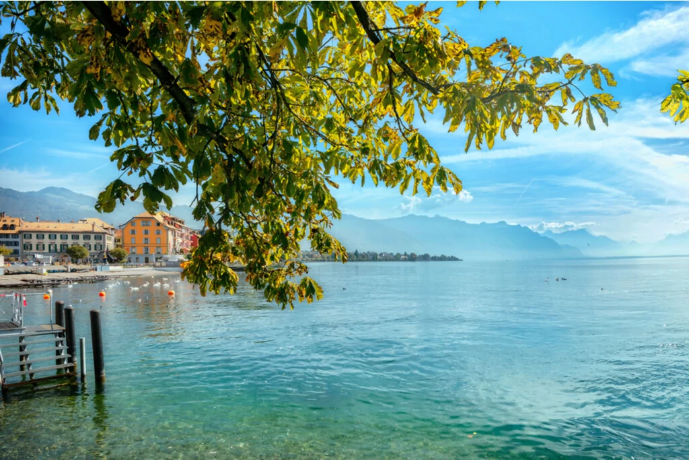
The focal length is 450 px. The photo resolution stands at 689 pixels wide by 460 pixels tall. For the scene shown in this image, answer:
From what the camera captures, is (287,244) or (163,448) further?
(163,448)

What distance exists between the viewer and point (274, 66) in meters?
6.02

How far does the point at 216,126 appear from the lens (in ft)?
16.9

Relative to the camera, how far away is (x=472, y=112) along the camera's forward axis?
3.27m

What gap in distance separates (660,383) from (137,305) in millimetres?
40881

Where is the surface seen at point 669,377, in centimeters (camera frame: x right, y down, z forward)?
(1365, 620, 1892)

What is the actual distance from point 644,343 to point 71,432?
94.3ft

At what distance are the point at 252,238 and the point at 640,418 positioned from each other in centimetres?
1428

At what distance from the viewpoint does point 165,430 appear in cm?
1229

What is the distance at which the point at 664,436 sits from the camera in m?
12.7

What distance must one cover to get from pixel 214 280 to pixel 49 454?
854cm

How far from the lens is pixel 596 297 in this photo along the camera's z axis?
56375mm

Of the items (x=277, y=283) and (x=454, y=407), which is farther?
(x=454, y=407)

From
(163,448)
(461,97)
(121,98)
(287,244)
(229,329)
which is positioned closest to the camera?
(461,97)

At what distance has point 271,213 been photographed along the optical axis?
598 cm

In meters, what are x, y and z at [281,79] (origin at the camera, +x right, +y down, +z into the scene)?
(-0.75, -1.78, 5.34)

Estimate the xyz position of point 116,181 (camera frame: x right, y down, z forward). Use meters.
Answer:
(-2.18, -0.46, 4.31)

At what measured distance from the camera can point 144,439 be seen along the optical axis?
1158 cm

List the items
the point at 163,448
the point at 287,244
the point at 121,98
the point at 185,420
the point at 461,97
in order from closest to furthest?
the point at 461,97
the point at 121,98
the point at 287,244
the point at 163,448
the point at 185,420

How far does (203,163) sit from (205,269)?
1.58 meters

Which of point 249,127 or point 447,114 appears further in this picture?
point 249,127

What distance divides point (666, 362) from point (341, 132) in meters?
23.1

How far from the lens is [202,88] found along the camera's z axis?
4.70m
